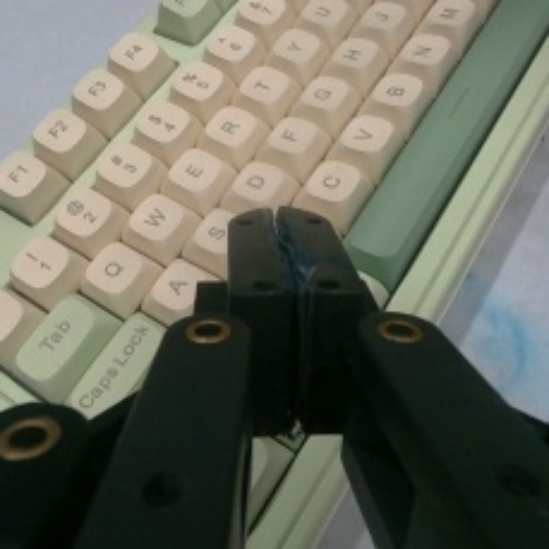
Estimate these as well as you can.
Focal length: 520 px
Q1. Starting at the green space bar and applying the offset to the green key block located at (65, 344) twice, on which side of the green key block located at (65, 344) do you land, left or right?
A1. Left.

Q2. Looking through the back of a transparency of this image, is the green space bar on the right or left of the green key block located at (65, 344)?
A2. Left.

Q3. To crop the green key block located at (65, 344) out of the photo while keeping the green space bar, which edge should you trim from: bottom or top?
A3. Bottom.

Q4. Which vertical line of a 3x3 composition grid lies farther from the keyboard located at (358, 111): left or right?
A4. Left.

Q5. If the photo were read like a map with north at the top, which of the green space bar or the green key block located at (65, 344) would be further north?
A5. The green space bar.

